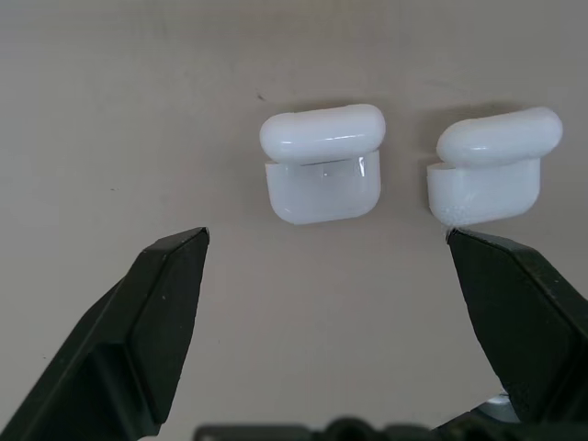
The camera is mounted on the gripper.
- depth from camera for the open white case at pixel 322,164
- About 16.0 cm
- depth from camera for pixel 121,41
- About 14.8 cm
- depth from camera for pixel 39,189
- About 16.3 cm
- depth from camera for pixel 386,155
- About 16.7 cm
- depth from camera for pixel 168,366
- About 7.3 cm
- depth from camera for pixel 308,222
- About 16.5 cm
